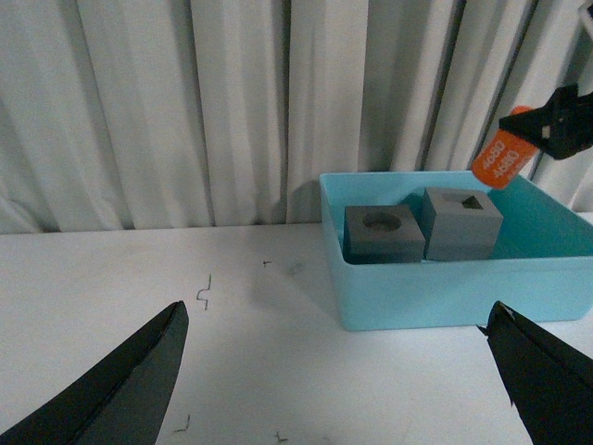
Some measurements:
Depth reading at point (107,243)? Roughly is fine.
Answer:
About 59 centimeters.
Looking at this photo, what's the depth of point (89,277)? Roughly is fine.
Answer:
About 52 centimeters.
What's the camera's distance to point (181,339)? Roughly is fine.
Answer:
About 10 centimeters.
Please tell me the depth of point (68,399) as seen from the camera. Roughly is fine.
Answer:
About 7 centimeters.
